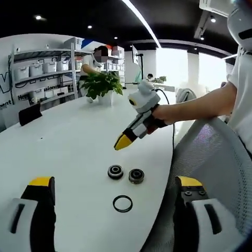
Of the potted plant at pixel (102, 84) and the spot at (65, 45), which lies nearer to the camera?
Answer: potted plant at pixel (102, 84)
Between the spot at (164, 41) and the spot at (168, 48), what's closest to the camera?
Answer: spot at (164, 41)
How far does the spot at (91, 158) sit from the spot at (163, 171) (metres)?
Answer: 0.24
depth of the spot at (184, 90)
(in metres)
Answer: 0.87
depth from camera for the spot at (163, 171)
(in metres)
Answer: 0.30
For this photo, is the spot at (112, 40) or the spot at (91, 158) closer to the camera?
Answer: spot at (91, 158)
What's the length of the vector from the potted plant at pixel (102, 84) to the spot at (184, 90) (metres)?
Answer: 0.73
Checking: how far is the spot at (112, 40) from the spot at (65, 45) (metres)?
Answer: 2.63
